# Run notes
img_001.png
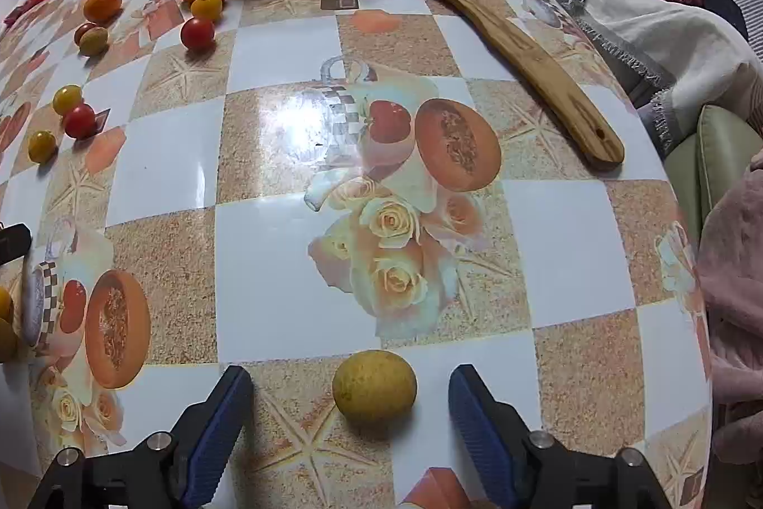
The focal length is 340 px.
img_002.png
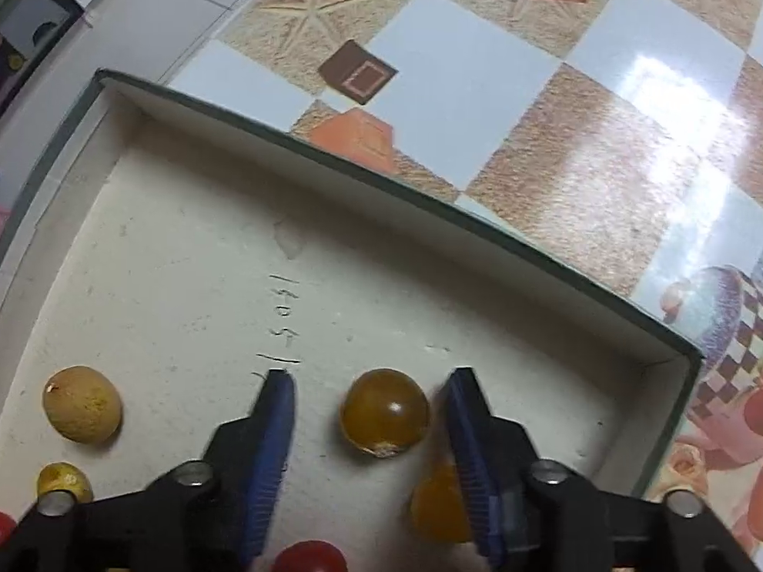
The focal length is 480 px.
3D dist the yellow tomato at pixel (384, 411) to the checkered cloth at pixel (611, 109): 12 cm.
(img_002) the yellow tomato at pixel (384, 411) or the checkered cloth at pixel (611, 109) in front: The yellow tomato.
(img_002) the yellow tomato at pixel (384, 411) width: 2 cm.
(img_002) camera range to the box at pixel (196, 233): 15 cm.
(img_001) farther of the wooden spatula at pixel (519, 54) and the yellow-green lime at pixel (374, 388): The wooden spatula.
